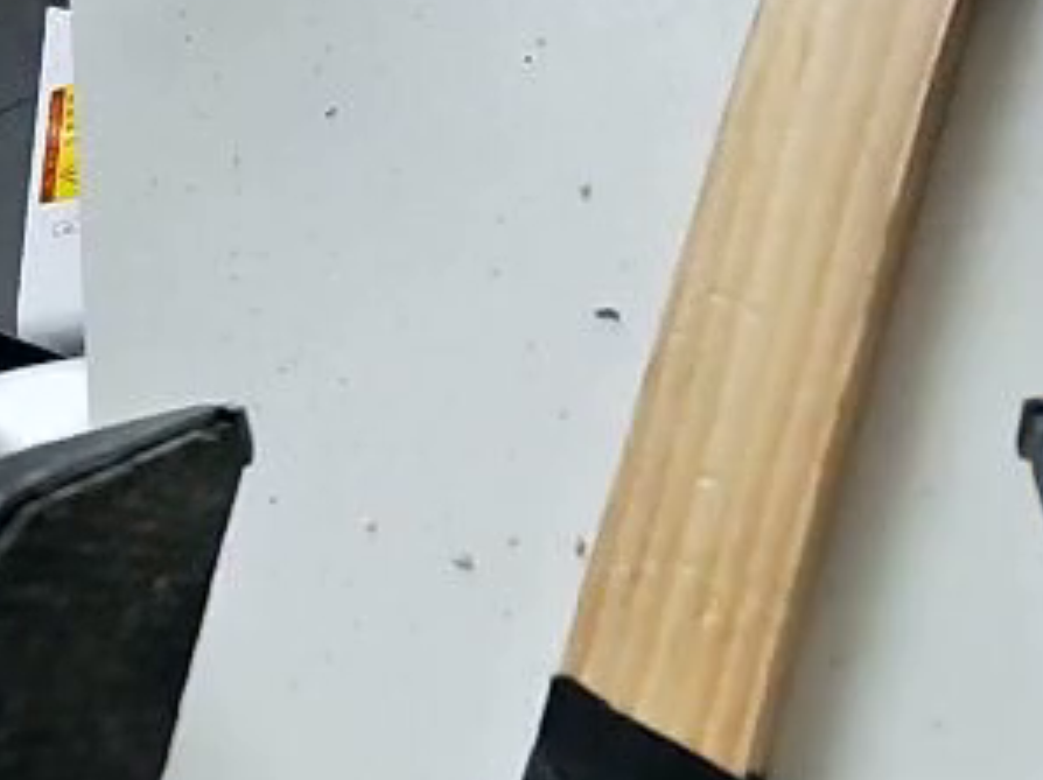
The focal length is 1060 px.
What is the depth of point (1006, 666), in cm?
11.3
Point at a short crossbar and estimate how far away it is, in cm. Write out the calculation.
Position in the image: (778, 344)
Edge pixels: (654, 355), (856, 410)
Apparent size = √((856 − 654)² + (410 − 355)²) = 209 px
Real size ≈ 2.7 cm
Depth = focal length × real size / apparent size = 1060 × 2.7 / 209 = 13.7 cm
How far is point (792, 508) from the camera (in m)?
0.12
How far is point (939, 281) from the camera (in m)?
0.13
